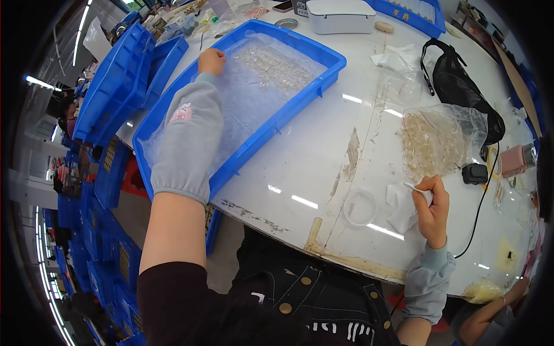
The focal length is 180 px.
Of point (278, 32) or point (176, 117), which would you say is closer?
point (176, 117)

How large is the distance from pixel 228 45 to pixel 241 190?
451 millimetres

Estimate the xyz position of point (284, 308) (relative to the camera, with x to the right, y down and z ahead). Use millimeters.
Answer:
(4, 156, 170)

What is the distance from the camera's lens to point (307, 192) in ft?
1.130

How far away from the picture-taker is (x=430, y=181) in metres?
0.208

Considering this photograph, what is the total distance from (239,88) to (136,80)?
0.379 meters

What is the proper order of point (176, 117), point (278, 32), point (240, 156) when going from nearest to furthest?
1. point (176, 117)
2. point (240, 156)
3. point (278, 32)

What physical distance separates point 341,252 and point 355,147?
0.213 meters

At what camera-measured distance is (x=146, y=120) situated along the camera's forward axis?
1.370ft

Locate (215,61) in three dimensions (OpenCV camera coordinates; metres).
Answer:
(-0.164, -0.290, 0.349)

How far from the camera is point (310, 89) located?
0.986 feet

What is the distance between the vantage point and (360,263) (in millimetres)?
301

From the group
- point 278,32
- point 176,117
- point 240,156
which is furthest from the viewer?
point 278,32

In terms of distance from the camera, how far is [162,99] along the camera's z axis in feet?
1.357

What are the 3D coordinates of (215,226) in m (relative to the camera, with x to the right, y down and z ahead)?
(-0.445, 0.325, 1.100)

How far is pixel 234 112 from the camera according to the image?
398 mm

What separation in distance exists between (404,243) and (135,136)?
0.782 meters

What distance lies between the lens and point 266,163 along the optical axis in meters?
0.374

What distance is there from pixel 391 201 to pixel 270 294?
0.909ft

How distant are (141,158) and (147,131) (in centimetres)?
10.5

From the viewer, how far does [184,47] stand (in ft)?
1.701
